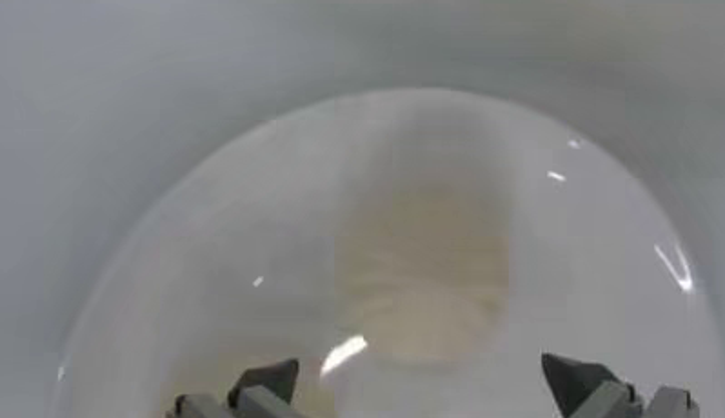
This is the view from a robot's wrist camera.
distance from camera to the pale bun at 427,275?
~11.1 inches
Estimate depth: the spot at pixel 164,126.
~10.7 inches
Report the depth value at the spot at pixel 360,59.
~11.2 inches
